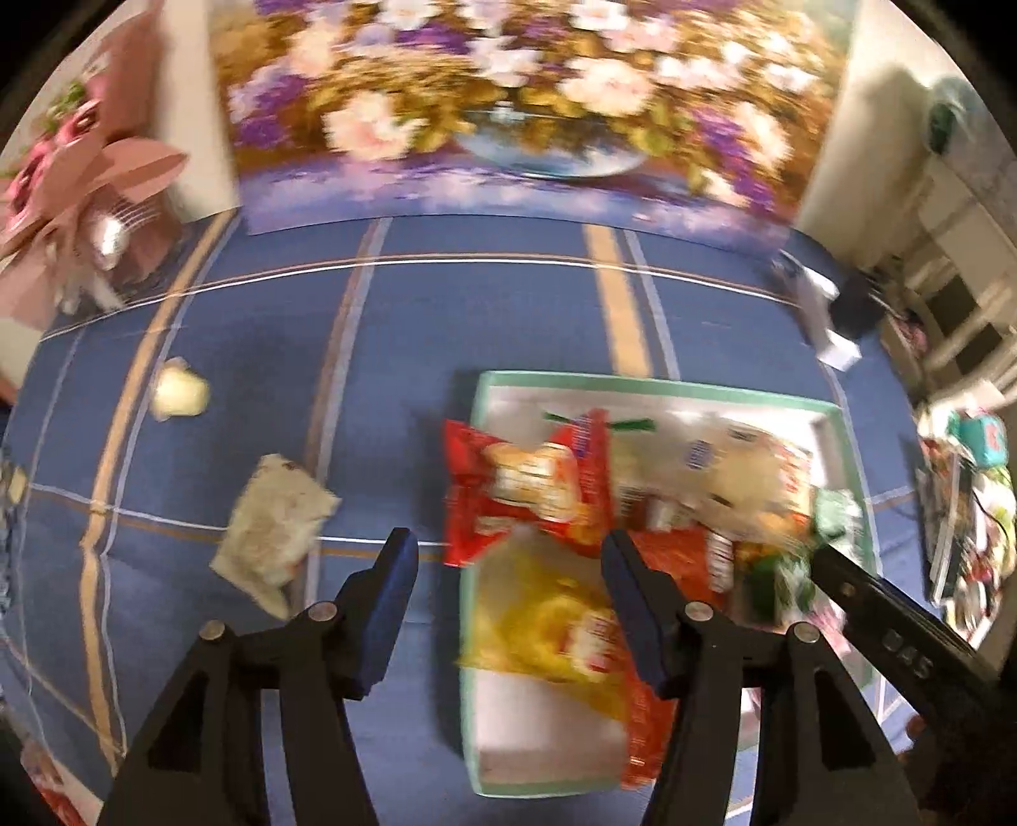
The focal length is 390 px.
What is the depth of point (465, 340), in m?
0.267
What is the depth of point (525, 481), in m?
0.161
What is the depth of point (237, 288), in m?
0.283
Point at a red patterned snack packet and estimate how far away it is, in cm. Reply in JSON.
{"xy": [556, 486], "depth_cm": 16.8}
